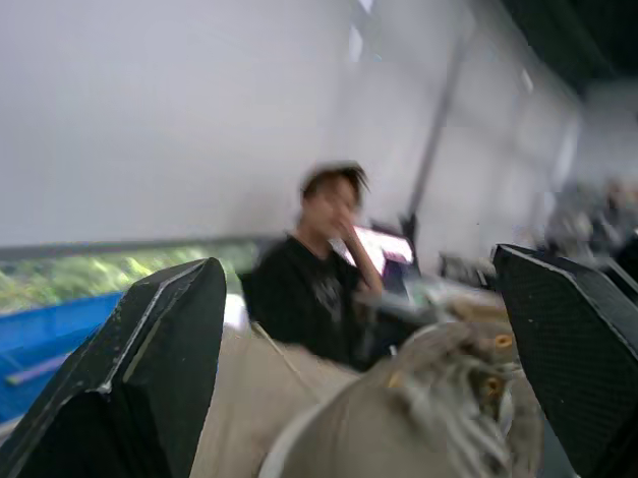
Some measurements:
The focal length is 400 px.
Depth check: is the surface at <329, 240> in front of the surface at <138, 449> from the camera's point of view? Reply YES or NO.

NO

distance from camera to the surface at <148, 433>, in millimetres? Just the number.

62

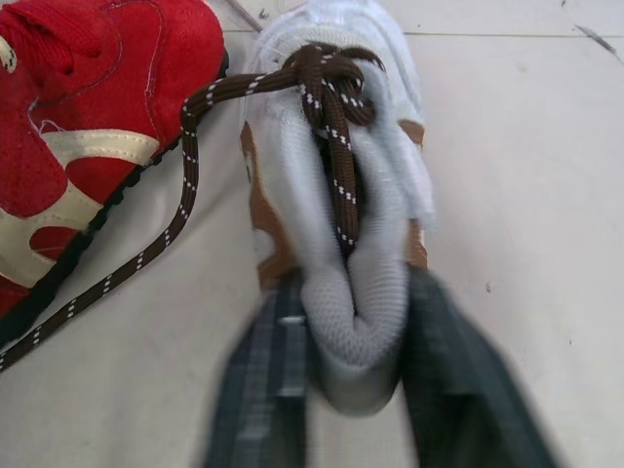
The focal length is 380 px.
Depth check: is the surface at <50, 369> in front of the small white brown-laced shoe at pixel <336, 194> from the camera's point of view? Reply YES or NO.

NO

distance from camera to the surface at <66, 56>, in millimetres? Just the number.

124

